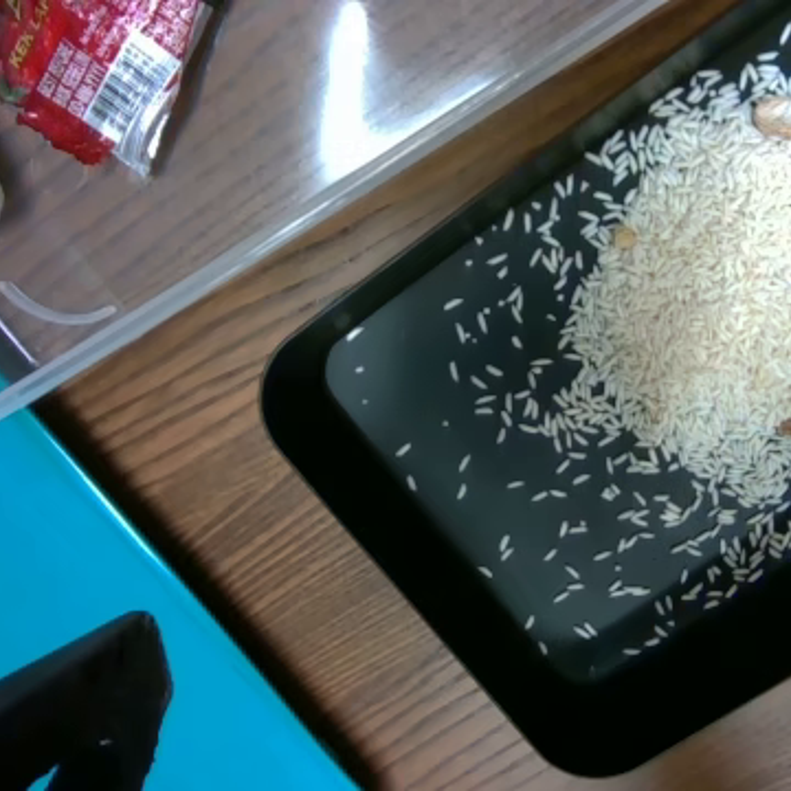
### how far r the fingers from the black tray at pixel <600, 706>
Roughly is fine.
about 8 inches

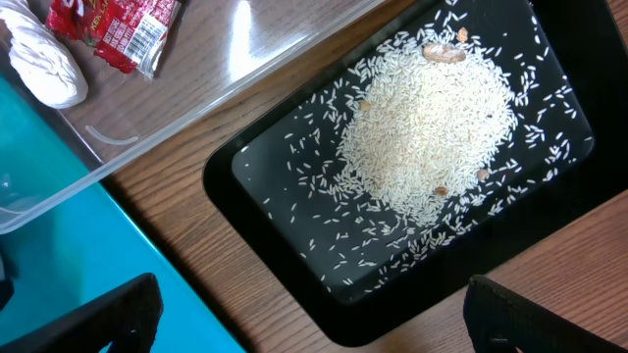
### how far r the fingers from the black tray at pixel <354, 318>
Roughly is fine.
about 8 inches

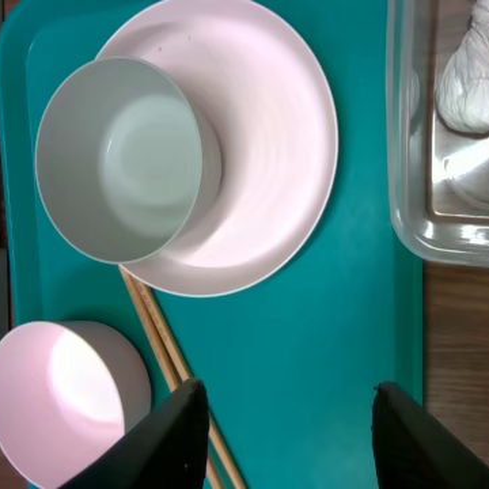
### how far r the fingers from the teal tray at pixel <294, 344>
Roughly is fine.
about 8 inches

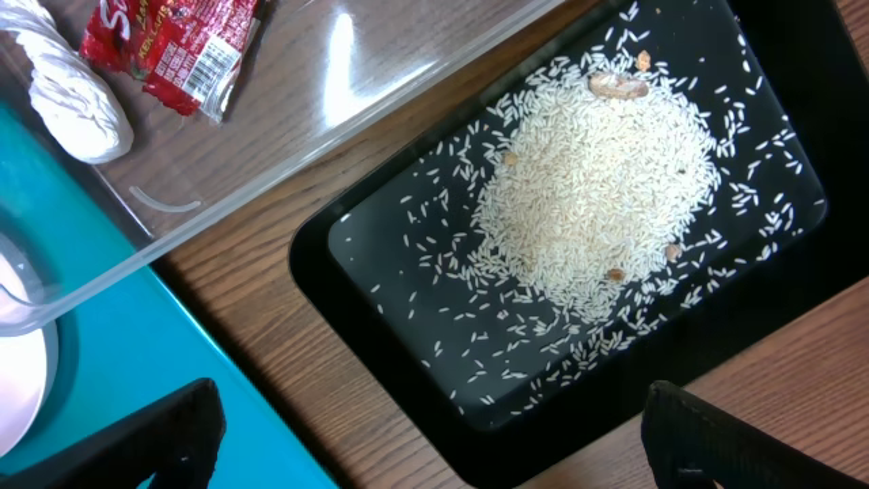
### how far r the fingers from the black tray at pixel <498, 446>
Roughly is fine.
about 8 inches

